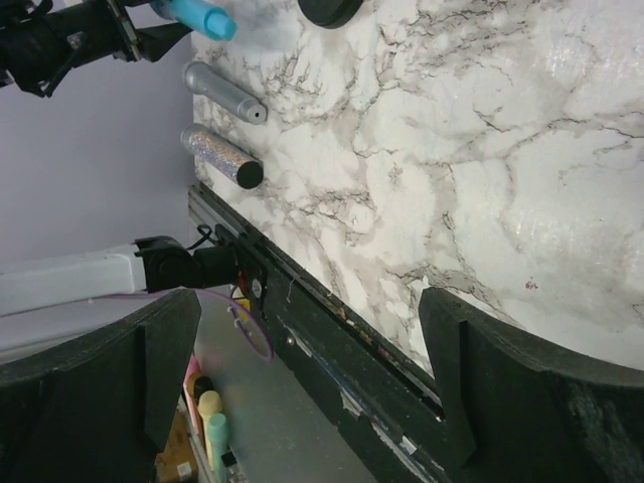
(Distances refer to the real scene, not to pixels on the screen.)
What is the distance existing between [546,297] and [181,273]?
46.5cm

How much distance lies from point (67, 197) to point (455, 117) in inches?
28.69

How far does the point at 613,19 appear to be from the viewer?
17.7 centimetres

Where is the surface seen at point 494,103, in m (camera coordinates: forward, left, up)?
(0.231, -0.100, 0.083)

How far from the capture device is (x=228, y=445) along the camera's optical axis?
2.719 ft

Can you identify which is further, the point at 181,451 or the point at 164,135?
the point at 181,451

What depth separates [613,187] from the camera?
7.31 inches

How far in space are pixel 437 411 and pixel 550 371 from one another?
27.2cm

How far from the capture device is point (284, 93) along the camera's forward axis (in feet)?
1.444

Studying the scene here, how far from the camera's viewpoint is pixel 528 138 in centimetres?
21.7

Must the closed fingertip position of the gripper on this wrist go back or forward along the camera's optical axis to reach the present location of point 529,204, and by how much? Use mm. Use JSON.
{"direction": "forward", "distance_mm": 72}

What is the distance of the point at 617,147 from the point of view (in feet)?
0.598

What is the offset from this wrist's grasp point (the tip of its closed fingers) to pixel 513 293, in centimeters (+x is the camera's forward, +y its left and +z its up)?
(8.8, -12.0, -1.0)

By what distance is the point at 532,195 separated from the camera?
22.0 centimetres

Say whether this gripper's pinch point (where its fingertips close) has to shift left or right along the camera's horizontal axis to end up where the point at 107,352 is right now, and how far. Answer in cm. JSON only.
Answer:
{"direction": "left", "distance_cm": 4.2}

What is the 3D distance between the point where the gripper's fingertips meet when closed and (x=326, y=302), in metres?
0.305

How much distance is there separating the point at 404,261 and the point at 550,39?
173 millimetres

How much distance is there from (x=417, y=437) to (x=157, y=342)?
28.9cm

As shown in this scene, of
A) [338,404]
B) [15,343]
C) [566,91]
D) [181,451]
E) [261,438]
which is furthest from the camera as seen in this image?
[181,451]

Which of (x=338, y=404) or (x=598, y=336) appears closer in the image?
(x=598, y=336)

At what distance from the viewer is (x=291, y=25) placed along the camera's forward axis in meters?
0.408

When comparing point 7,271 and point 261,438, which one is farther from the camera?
point 261,438

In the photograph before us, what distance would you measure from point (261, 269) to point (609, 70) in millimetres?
448

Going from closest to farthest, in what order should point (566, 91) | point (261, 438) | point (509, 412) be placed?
1. point (509, 412)
2. point (566, 91)
3. point (261, 438)

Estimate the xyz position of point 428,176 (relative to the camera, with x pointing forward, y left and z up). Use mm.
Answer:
(282, -74, 48)

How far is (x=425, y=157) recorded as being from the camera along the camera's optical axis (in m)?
0.282

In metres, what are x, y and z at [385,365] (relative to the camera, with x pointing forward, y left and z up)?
(0.361, -0.056, -0.112)
